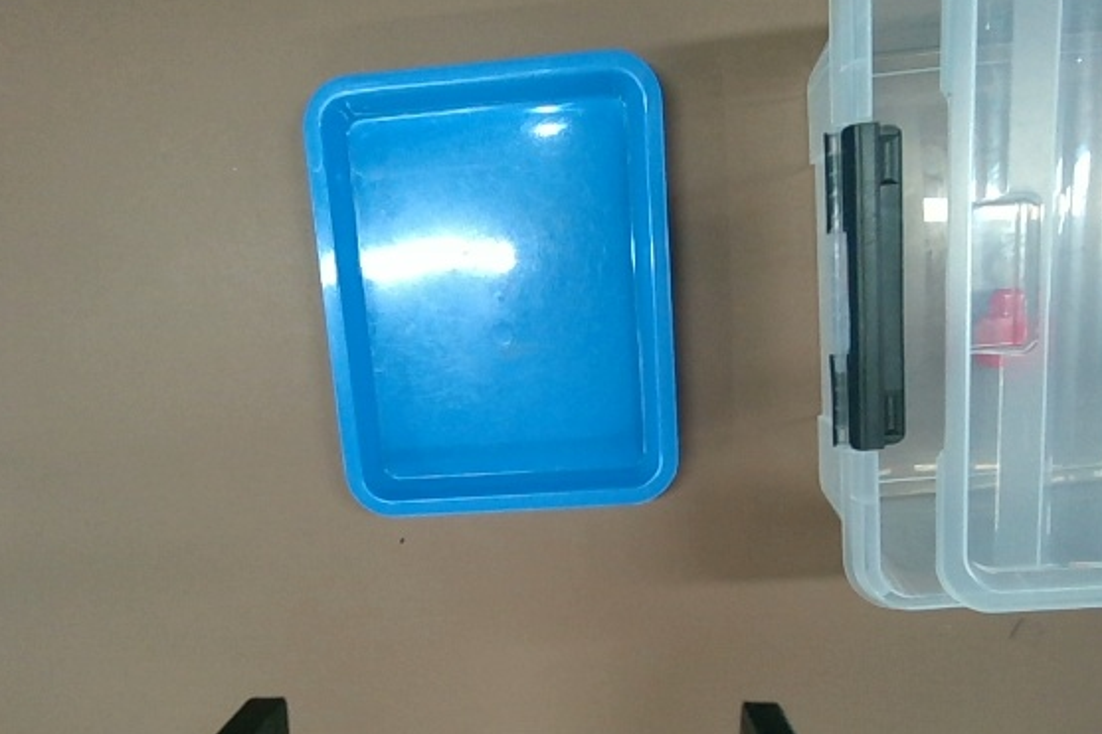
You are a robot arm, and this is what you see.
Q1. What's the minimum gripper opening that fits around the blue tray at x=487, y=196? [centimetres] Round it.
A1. about 26 cm

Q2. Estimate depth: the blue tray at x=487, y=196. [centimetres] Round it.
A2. about 59 cm

